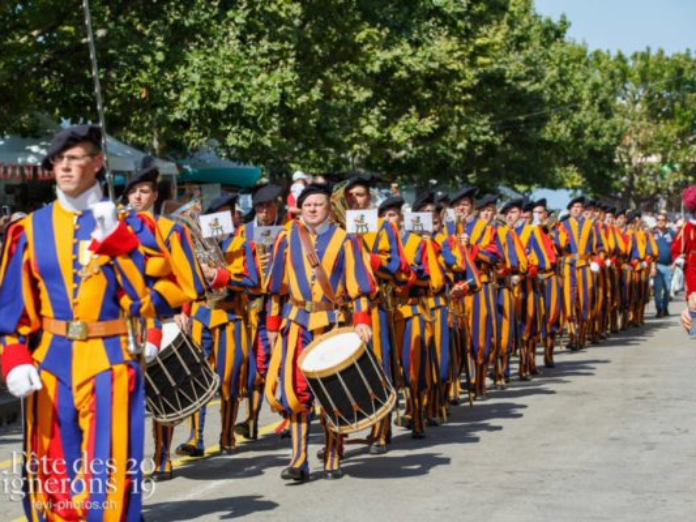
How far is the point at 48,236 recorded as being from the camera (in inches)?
233

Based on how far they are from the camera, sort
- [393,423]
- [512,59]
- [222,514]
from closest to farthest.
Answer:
[222,514] < [393,423] < [512,59]

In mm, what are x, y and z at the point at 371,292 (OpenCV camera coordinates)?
(164, 223, 8890)

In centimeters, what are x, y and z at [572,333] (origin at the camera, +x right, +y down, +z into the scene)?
(340, 110, 1925)

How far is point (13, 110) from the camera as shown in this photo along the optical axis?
60.3ft

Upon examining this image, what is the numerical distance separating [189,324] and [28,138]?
10.9 meters

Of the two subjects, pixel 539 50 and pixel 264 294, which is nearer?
pixel 264 294

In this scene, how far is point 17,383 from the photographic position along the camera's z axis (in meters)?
5.58

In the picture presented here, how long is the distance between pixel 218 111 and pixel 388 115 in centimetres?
1286

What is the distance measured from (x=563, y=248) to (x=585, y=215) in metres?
2.24

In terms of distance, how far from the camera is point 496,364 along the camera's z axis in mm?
14299

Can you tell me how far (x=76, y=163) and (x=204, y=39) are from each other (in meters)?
15.8

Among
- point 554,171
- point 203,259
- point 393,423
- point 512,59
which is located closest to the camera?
point 203,259

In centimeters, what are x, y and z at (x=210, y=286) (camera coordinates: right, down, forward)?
(-105, 20, 980)

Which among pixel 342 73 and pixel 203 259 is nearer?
pixel 203 259

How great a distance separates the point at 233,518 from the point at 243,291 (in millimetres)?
3032

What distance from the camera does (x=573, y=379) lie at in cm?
1505

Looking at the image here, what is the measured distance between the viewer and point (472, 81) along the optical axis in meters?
36.4

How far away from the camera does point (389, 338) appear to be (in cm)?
1067

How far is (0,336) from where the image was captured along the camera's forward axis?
5865mm

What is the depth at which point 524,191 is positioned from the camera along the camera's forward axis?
5432 centimetres

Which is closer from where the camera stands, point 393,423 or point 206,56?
point 393,423

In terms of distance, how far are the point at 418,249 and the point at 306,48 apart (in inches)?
564
